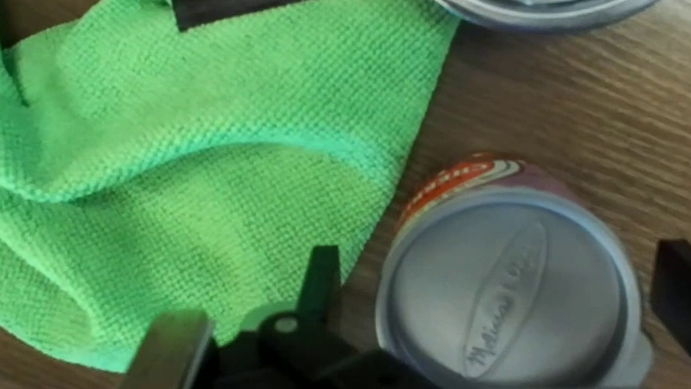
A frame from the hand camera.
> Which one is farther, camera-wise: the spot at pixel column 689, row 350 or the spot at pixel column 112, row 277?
the spot at pixel column 112, row 277
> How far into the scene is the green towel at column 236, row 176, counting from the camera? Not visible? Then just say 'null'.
approx. 19.1 cm
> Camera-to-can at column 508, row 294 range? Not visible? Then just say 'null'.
approx. 16.0 cm
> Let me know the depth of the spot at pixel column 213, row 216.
approx. 19.4 cm
